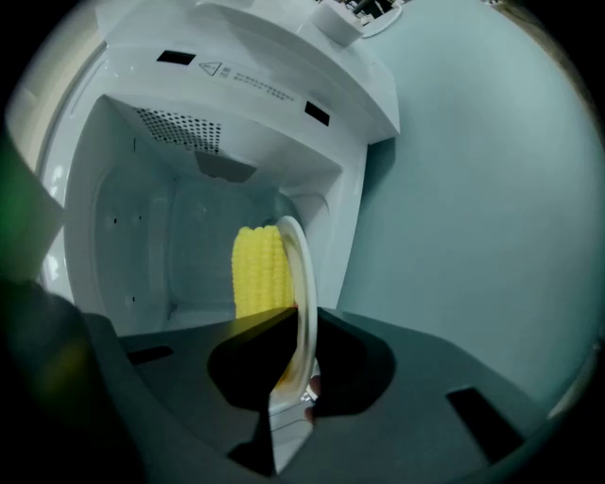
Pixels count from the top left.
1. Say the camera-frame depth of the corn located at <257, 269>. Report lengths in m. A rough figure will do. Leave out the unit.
0.11
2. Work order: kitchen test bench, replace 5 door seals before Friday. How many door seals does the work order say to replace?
The work order says to replace 5 door seals.
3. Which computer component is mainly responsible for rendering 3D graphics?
The graphics processor (GPU)
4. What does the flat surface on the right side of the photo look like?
It is a plain, smooth, pale blue-green surface.
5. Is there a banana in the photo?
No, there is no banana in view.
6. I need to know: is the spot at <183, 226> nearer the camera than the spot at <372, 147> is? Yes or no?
no
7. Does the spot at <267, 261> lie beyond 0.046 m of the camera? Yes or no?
yes
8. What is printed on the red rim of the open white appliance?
The rim is white, not red; it has a warning triangle and small text.
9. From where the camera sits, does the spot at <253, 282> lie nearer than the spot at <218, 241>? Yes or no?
yes
